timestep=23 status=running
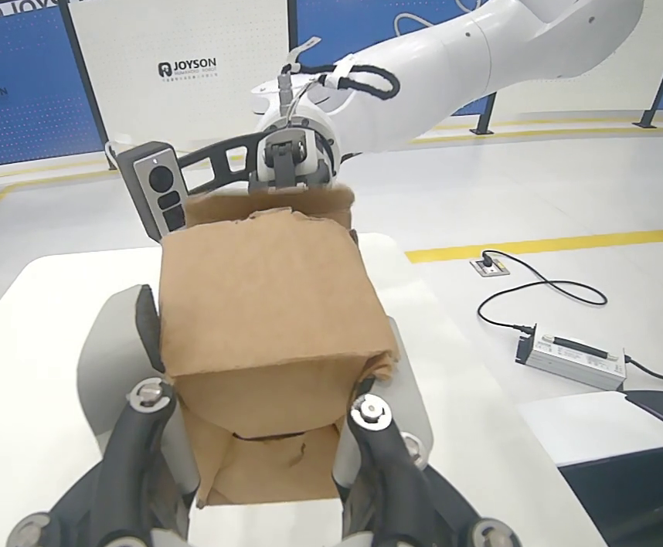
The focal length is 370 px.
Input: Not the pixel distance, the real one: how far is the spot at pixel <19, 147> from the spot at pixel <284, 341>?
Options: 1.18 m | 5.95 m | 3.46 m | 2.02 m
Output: 3.46 m
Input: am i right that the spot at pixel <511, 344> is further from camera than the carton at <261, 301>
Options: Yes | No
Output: Yes
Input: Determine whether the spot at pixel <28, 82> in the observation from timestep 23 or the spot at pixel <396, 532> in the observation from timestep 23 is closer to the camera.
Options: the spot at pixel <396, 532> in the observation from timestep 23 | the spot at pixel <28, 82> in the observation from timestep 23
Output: the spot at pixel <396, 532> in the observation from timestep 23
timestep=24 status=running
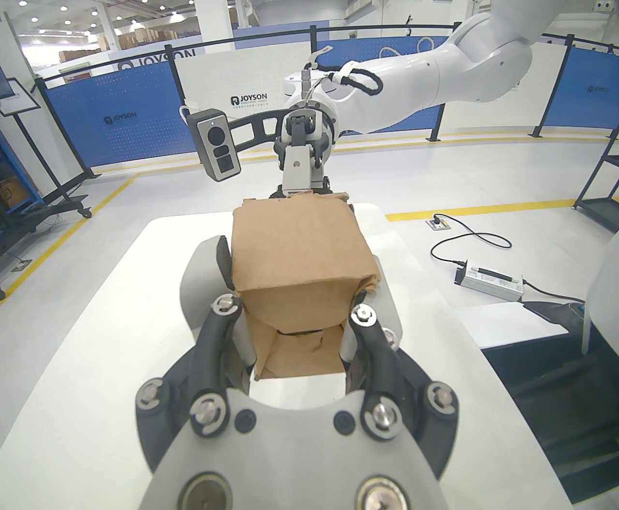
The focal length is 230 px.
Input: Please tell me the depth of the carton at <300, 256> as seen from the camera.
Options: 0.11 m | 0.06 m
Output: 0.11 m
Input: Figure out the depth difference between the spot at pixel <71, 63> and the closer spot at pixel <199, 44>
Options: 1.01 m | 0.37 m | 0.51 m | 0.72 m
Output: 0.37 m
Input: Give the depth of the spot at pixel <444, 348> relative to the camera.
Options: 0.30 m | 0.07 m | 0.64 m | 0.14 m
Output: 0.30 m
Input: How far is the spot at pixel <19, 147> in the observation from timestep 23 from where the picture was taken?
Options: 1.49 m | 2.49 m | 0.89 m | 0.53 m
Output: 2.49 m
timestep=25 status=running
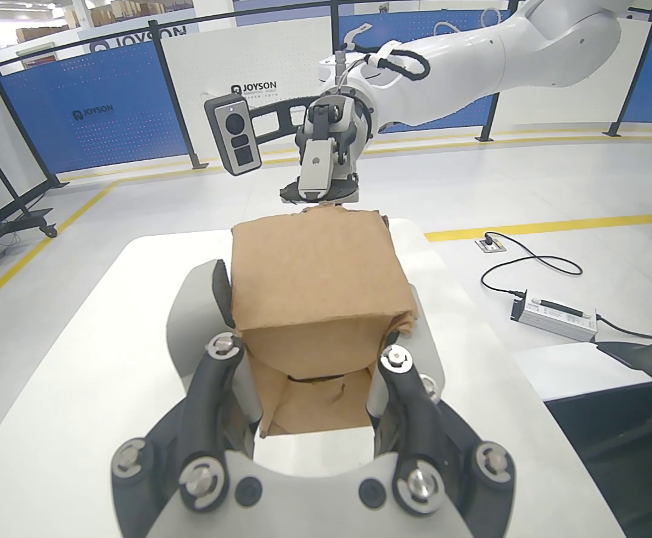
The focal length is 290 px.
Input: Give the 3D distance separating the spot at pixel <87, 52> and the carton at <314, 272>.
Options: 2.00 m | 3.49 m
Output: 3.49 m
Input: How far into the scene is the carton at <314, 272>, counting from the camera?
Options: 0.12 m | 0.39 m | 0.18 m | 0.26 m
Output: 0.12 m
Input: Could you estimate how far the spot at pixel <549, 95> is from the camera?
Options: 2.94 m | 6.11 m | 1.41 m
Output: 2.94 m
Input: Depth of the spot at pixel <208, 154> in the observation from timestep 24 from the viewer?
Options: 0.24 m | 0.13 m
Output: 0.24 m
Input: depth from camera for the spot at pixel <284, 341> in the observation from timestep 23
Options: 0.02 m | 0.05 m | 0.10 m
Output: 0.10 m
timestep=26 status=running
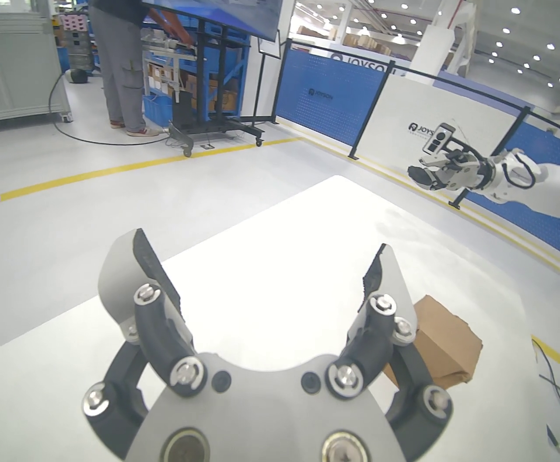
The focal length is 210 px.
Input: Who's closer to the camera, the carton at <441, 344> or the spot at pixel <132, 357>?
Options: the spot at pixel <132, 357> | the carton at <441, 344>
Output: the spot at pixel <132, 357>
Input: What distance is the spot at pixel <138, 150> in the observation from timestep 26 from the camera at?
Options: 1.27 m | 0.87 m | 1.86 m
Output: 1.86 m
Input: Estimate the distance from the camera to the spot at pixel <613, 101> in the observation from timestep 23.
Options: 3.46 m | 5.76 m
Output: 3.46 m
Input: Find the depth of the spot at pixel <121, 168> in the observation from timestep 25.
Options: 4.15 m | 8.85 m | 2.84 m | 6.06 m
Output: 2.84 m
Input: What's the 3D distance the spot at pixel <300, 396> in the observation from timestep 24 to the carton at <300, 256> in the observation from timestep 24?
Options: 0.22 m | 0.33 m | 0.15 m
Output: 0.22 m
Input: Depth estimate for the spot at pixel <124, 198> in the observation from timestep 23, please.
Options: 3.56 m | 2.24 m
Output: 2.24 m
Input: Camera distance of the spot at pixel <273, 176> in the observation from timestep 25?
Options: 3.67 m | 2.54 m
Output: 2.54 m
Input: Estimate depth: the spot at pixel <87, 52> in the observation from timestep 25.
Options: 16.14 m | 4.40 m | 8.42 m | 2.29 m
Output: 2.29 m
